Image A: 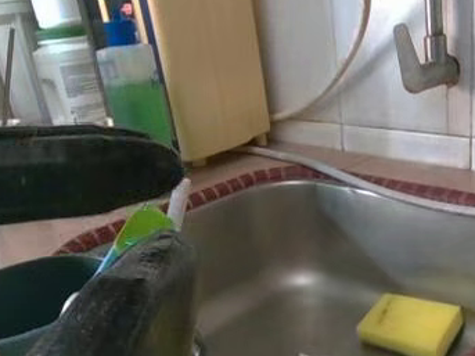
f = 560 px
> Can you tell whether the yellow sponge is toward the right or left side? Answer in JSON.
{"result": "right"}
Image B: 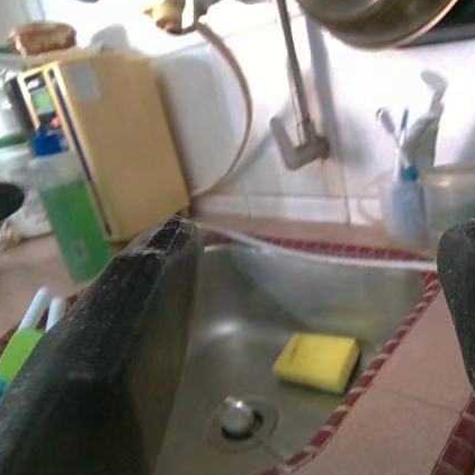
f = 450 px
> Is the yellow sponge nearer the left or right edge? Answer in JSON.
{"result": "right"}
